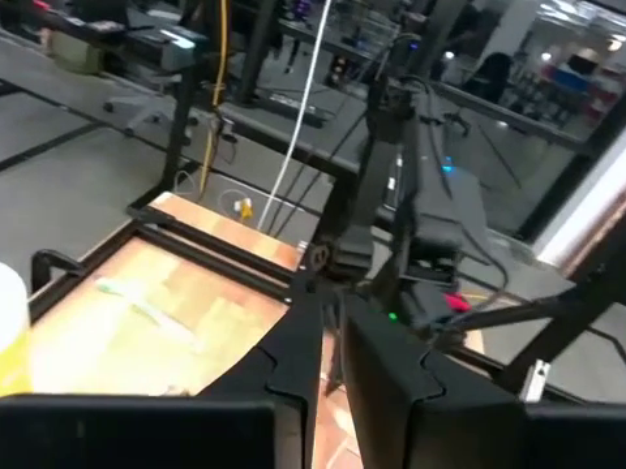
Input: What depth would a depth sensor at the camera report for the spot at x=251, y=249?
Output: 85.2 centimeters
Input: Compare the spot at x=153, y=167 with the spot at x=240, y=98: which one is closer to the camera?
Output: the spot at x=240, y=98
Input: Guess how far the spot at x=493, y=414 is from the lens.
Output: 4.1 centimeters
